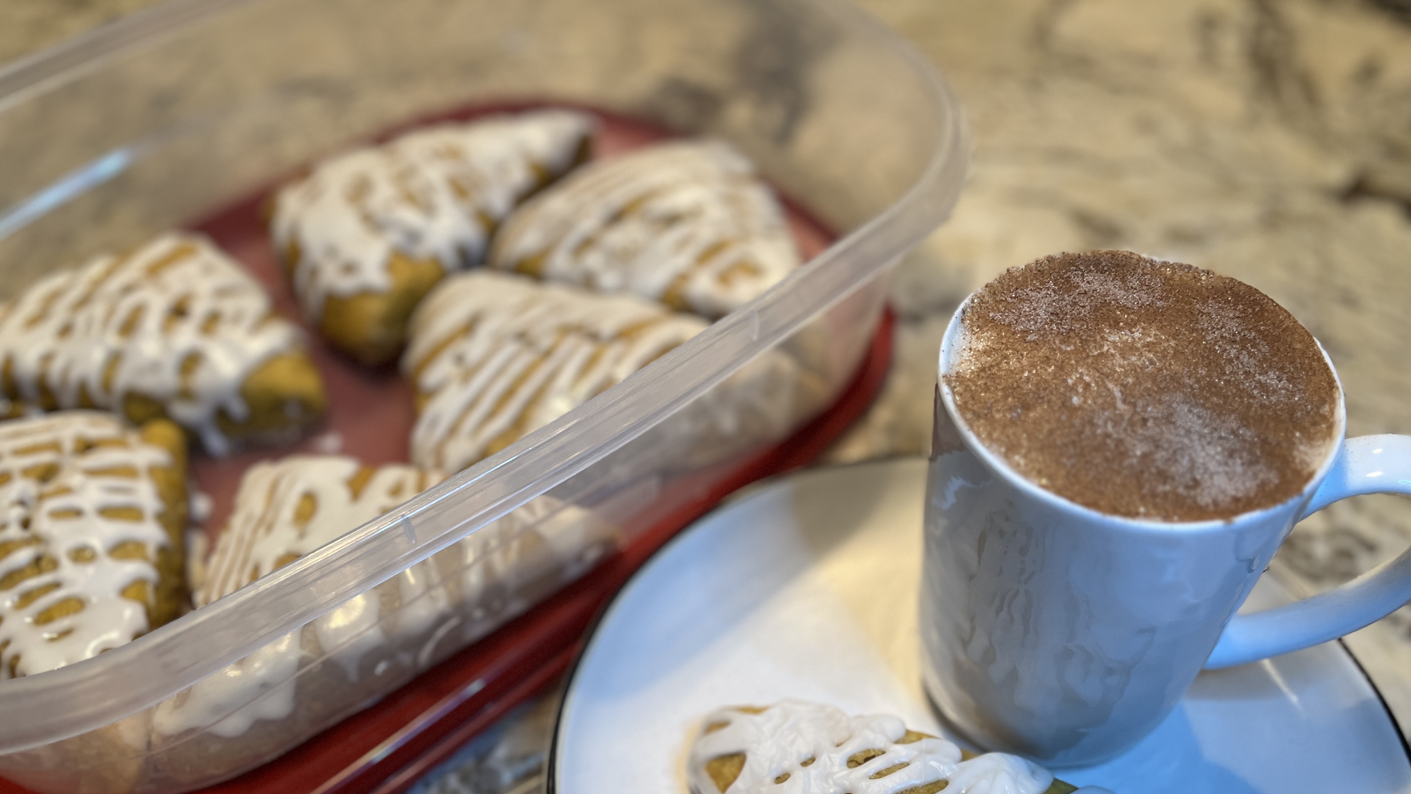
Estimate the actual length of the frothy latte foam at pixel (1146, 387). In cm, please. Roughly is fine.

Maybe 8 centimetres.

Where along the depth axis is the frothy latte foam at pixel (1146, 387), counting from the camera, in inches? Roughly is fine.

The depth is 12 inches.

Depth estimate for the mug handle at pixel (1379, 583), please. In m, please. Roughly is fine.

Roughly 0.33 metres.

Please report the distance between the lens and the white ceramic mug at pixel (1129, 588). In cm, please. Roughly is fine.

It's 30 centimetres away.

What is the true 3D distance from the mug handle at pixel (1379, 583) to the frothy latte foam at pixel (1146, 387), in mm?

They're about 71 millimetres apart.

